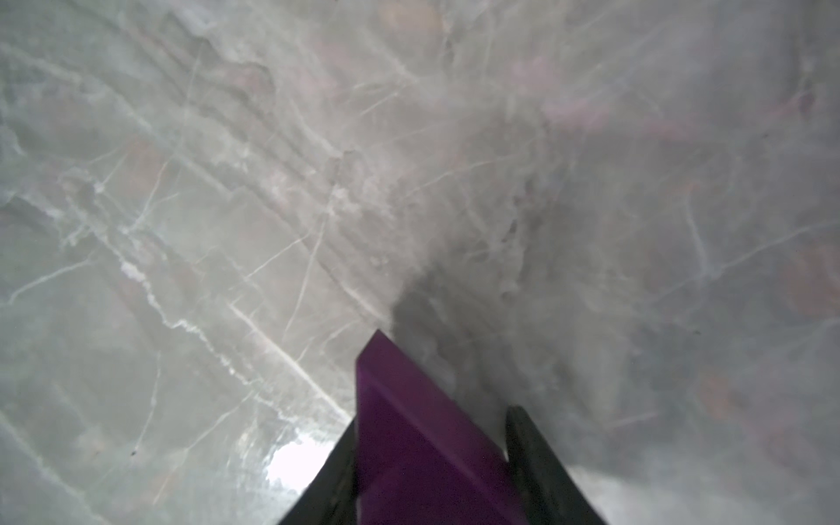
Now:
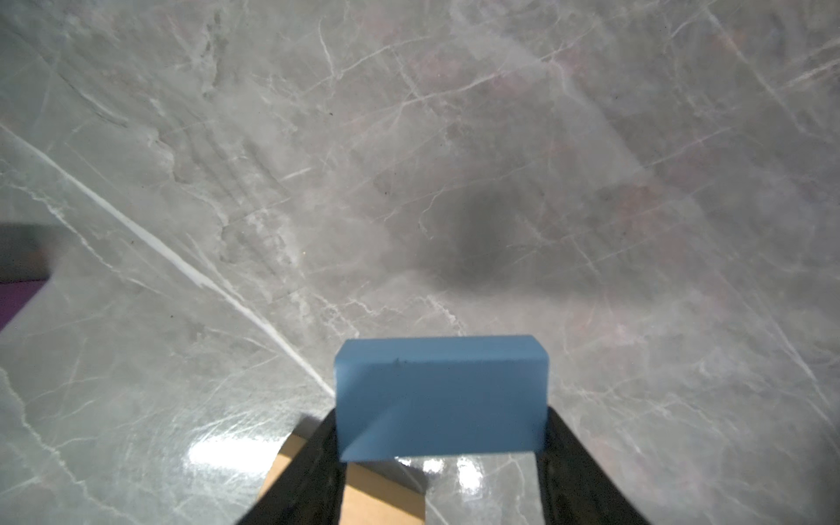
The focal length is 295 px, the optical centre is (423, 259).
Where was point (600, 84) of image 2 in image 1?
out of view
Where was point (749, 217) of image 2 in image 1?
out of view
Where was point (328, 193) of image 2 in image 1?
[683, 452]
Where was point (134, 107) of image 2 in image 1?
[407, 308]
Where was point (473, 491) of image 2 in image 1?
out of view
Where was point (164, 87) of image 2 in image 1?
[448, 283]
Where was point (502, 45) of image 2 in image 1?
out of view
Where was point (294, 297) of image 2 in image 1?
out of view
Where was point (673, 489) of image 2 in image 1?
out of view
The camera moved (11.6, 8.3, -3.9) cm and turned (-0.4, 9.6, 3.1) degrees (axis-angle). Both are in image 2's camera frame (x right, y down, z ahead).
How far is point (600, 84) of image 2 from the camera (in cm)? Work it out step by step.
In image 1: out of view, so can't triangulate
Depth ~ 15.2 cm
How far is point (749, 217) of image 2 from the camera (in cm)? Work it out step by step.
In image 1: out of view, so can't triangulate
Depth ~ 15.9 cm
